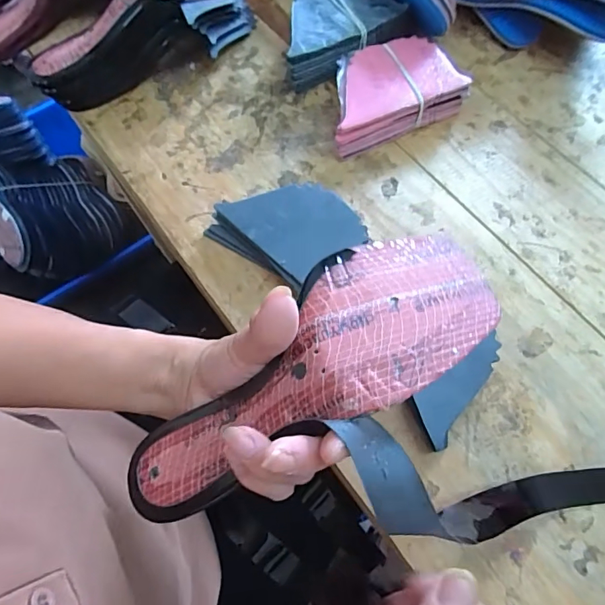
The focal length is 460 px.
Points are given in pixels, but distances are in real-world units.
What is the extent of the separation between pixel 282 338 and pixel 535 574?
260 millimetres

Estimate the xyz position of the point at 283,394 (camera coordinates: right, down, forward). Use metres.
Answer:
(-0.009, 0.045, 0.225)

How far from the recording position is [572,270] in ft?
1.299

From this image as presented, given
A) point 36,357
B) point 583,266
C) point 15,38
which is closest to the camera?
point 36,357

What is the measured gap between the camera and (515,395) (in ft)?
1.174

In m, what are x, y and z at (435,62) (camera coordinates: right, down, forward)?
(0.132, -0.237, 0.450)

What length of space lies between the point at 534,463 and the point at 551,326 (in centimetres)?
11.4

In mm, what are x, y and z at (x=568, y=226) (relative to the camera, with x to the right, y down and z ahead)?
(246, -70, 414)

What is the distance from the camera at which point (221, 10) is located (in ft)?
1.591

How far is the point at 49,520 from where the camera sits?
0.699ft

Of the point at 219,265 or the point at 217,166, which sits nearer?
the point at 219,265

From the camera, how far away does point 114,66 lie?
48.7 cm

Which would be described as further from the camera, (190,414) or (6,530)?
(190,414)

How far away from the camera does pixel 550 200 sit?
1.396ft

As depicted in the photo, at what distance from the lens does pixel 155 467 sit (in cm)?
26.5

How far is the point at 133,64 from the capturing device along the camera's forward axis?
1.611 feet

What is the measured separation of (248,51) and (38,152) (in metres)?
0.855

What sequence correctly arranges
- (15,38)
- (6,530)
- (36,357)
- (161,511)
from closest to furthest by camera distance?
(6,530) < (161,511) < (36,357) < (15,38)

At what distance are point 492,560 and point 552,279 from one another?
23.2 cm

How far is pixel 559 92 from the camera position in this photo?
0.474 metres

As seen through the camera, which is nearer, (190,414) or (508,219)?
(190,414)

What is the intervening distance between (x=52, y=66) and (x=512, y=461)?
1.811 ft

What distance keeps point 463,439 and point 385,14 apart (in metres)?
0.423
